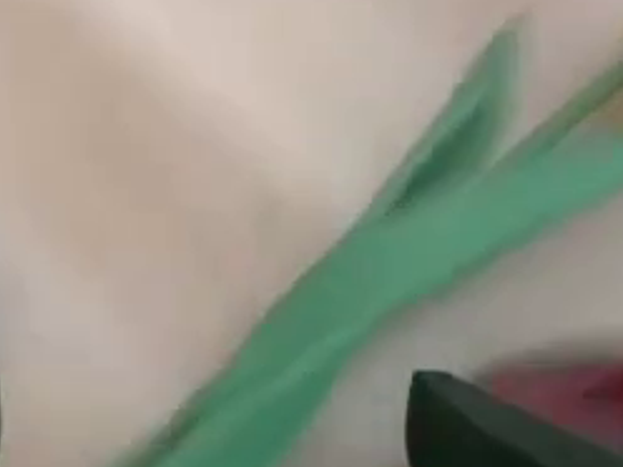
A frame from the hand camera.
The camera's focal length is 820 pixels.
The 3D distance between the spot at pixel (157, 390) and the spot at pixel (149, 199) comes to 42 millimetres.
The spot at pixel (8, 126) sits 178 millimetres from the camera.
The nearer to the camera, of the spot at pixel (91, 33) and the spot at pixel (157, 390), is the spot at pixel (157, 390).
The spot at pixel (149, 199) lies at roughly 176 millimetres from the camera.
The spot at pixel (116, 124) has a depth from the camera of 181 millimetres.
